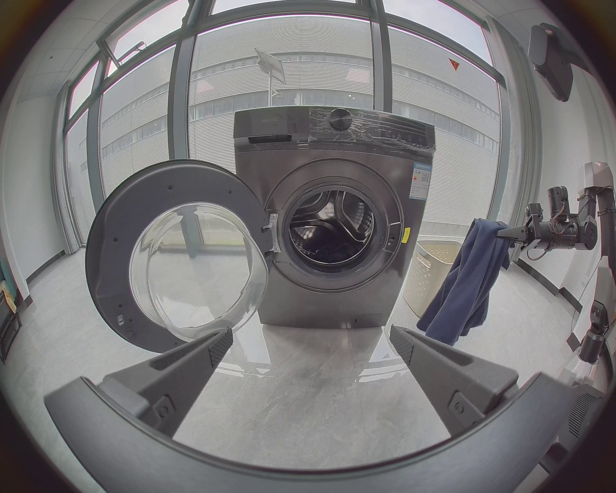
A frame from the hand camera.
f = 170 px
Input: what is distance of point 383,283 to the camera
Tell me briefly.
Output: Point 383,283 is at a depth of 58.3 centimetres.
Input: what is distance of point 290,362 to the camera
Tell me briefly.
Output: Point 290,362 is at a depth of 56.6 centimetres.
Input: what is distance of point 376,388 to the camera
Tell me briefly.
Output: Point 376,388 is at a depth of 45.5 centimetres.
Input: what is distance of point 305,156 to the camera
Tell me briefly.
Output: Point 305,156 is at a depth of 41.1 centimetres.
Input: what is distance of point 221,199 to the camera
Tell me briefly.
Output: Point 221,199 is at a depth of 32.3 centimetres.
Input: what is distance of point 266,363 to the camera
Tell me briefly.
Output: Point 266,363 is at a depth of 55.4 centimetres.
